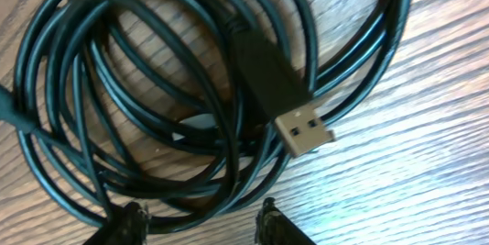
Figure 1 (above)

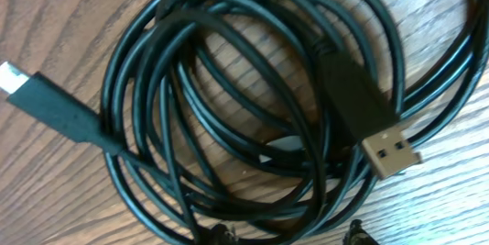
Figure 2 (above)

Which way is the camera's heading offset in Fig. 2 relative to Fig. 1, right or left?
left
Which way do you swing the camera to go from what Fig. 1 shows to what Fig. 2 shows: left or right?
left
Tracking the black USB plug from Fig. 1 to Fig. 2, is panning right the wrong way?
no
